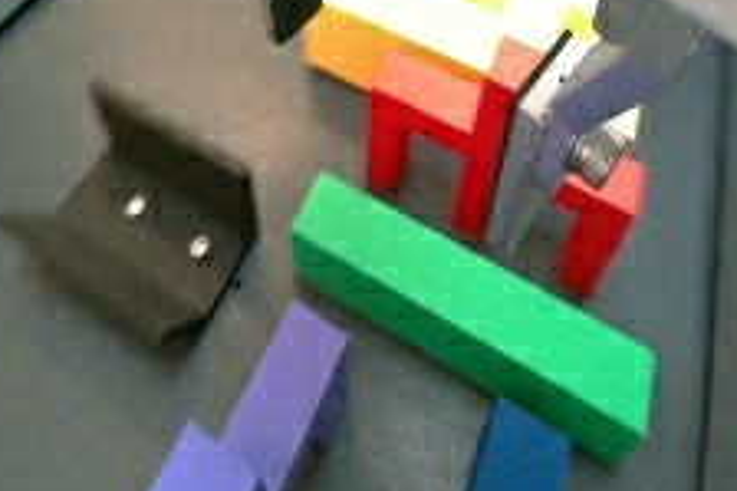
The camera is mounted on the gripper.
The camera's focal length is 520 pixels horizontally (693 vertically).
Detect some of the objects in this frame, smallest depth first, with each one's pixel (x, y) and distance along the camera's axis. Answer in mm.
1. green rectangular block: [590, 380], 258 mm
2. red block: [409, 97], 300 mm

